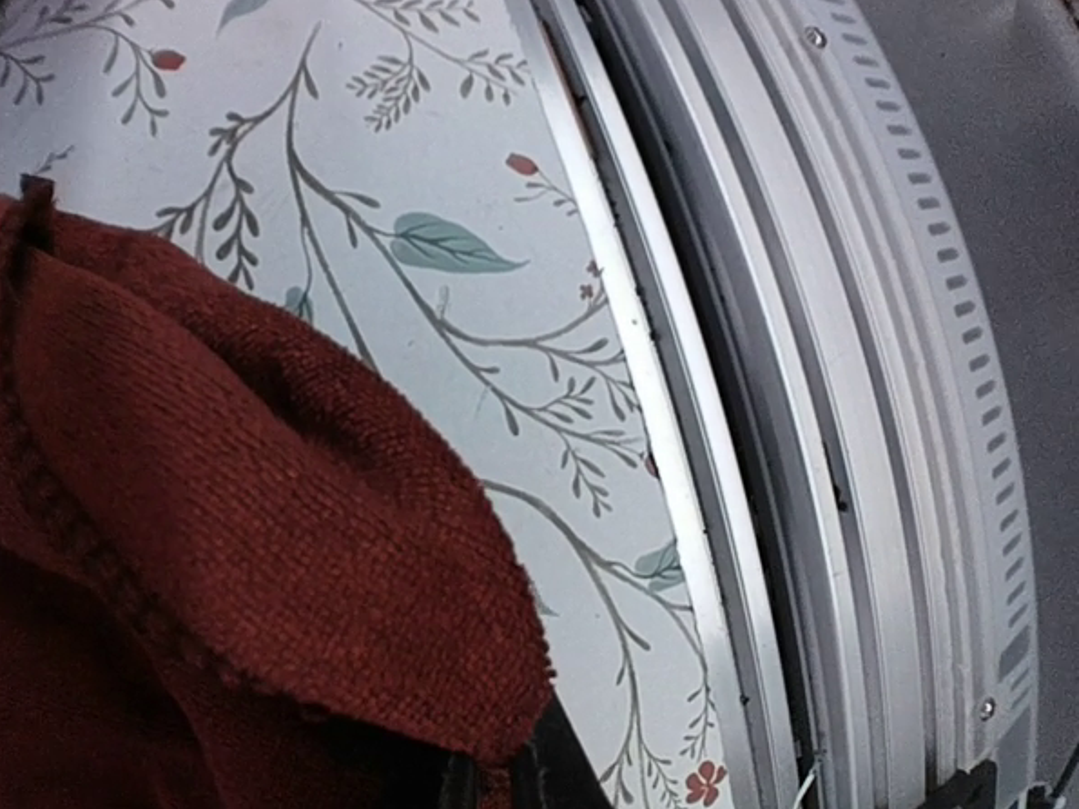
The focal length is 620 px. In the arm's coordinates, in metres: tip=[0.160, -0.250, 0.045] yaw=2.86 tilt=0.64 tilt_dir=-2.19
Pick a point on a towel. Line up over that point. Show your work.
Towel: at (222, 595)
Where the gripper would land: (451, 633)
Gap right in the image ≈ -0.040 m
Gap up in the image ≈ 0.022 m
Image right, in the arm's axes = (cos(yaw), sin(yaw)) = (cos(2.86), sin(2.86)) = (-0.961, 0.278)
Image up, in the arm's axes = (-sin(yaw), cos(yaw)) = (-0.278, -0.961)
Move = gap right × image right + gap up × image up = -0.040 × (-0.961, 0.278) + 0.022 × (-0.278, -0.961) = (0.032, -0.032) m
New position = tip + move = (0.160, -0.250) + (0.032, -0.032) = (0.192, -0.282) m
Distance to move = √(0.032² + (-0.032)²) = 0.045 m
Lined up before moving (within 0.02 m)? 0.045 ≥ 0.02, so no
